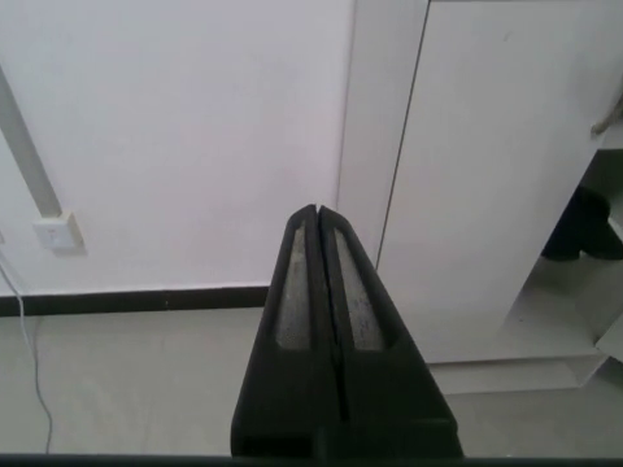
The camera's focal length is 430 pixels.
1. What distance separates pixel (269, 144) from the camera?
Roughly 74.7 cm.
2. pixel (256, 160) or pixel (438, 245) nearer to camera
Pixel (438, 245).
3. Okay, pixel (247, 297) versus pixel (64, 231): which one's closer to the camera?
Pixel (64, 231) is nearer.
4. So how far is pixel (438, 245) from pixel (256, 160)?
About 35.6 cm, straight-line.
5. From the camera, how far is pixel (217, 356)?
Approximately 90.1 cm.
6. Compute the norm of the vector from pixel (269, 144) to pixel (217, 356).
It comes to 46.8 cm.
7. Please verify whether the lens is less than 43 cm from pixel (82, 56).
No
